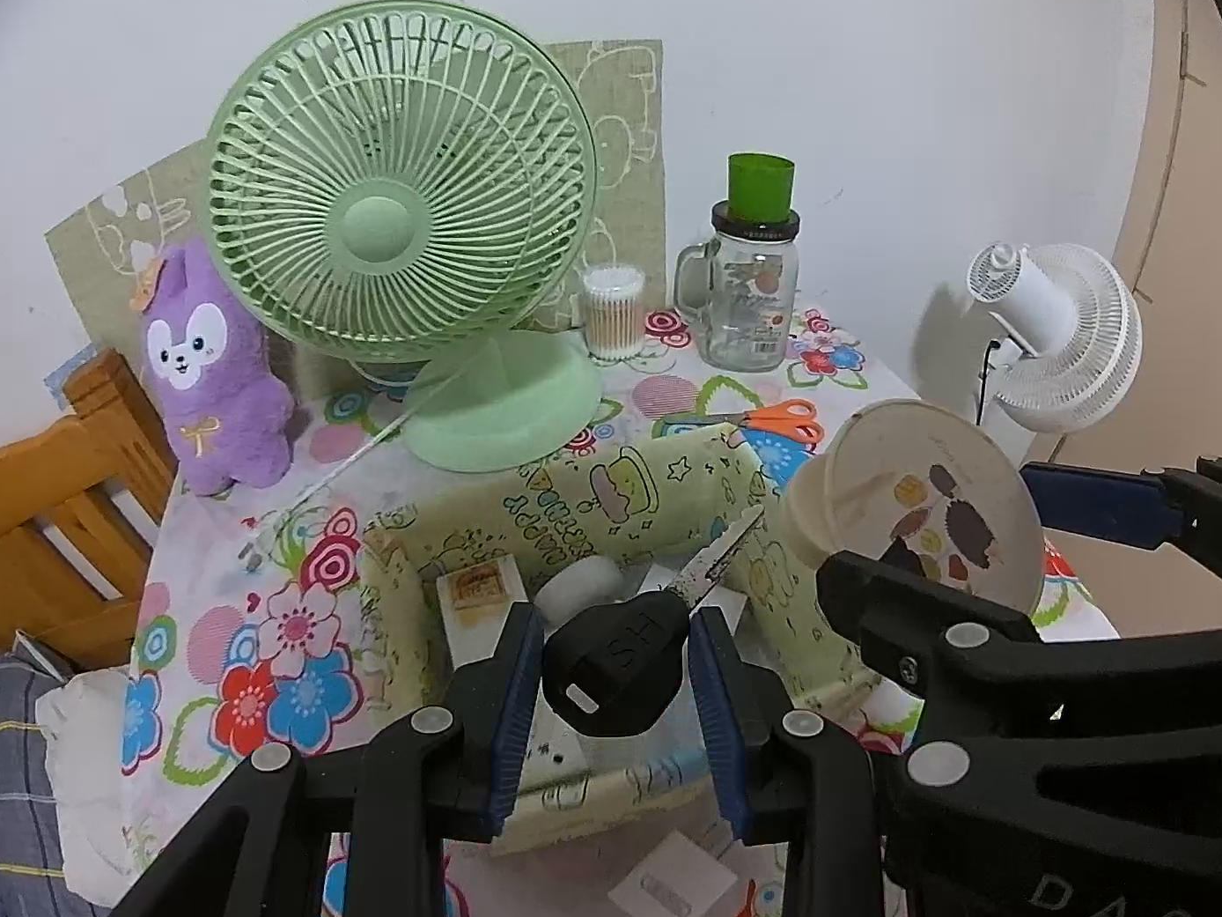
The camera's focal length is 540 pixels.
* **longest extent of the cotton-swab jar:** 0.086 m.
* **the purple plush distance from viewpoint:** 0.350 m.
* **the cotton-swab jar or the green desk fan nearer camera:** The green desk fan.
